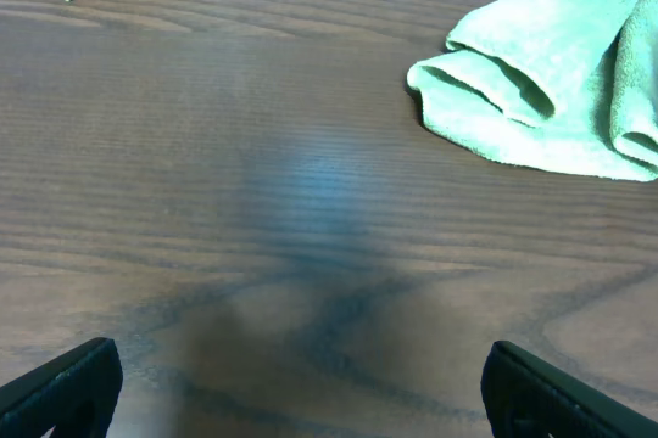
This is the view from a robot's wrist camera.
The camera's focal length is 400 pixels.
[INFO] lateral correction for the cloth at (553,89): right
[INFO] forward distance from fingertips along the gripper's axis to the cloth (meters): 0.19
